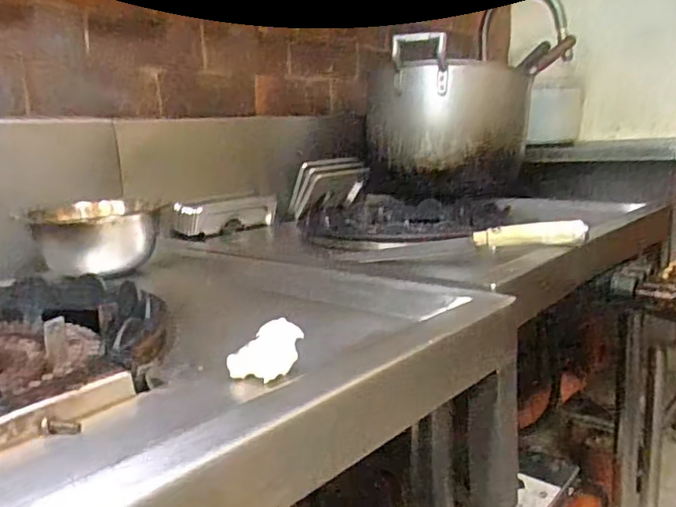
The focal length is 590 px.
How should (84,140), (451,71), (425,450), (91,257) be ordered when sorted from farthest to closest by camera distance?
(451,71) → (84,140) → (91,257) → (425,450)

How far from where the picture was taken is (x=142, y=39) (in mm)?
950

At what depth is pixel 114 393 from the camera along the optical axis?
13.86 inches

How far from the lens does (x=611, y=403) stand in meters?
1.098

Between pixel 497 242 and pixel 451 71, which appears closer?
pixel 497 242

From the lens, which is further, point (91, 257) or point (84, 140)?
point (84, 140)

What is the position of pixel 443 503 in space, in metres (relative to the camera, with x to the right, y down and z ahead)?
(0.087, 0.205, 0.481)

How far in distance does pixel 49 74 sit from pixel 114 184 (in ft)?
0.599

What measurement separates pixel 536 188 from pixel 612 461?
529mm

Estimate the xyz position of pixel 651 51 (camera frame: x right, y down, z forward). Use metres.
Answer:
(0.895, -0.578, 1.674)

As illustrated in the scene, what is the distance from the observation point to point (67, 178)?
0.792m

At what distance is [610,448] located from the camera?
3.613 feet

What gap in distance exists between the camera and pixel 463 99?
1.080 m

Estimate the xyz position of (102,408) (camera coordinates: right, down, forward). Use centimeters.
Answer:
(-13.8, 9.1, 34.3)

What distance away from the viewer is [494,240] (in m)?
0.658

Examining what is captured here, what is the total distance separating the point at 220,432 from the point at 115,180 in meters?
0.673

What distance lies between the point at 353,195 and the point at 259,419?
91.2cm

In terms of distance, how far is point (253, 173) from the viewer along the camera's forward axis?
1170 mm

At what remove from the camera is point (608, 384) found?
1.106 m

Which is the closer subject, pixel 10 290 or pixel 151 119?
pixel 10 290

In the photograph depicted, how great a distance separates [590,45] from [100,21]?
5.061 ft

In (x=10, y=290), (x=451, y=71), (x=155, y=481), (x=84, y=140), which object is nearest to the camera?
(x=155, y=481)

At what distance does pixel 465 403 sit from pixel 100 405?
10.92 inches
